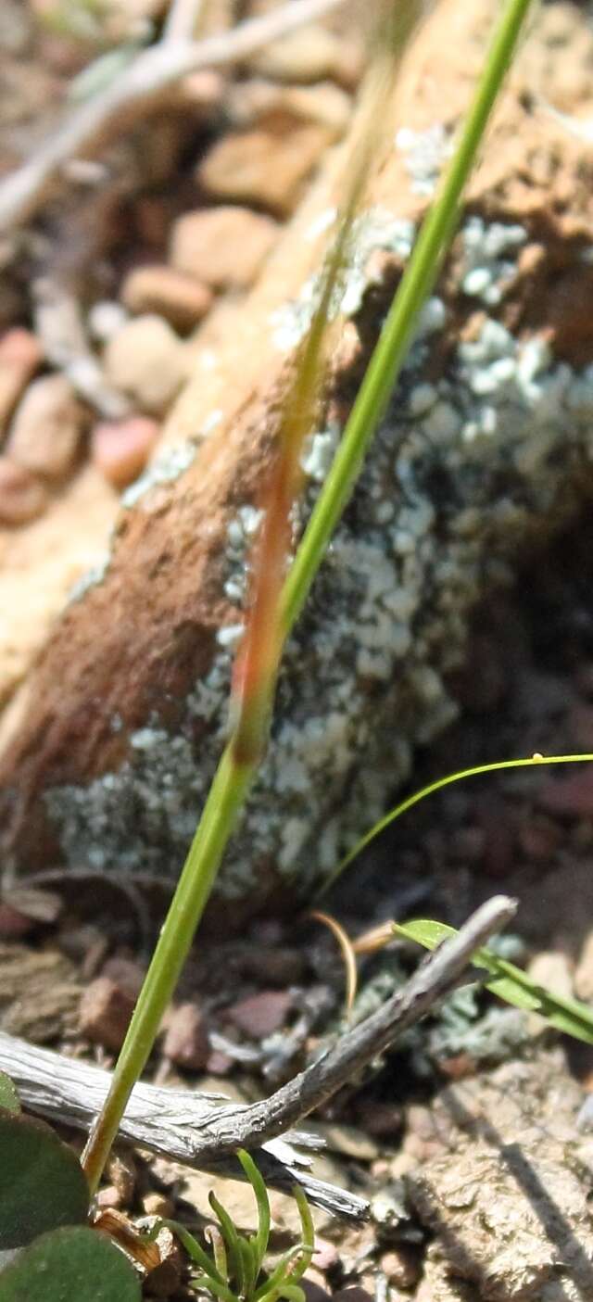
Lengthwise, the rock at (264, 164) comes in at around 2 centimetres.
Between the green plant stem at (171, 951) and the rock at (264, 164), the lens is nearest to the green plant stem.
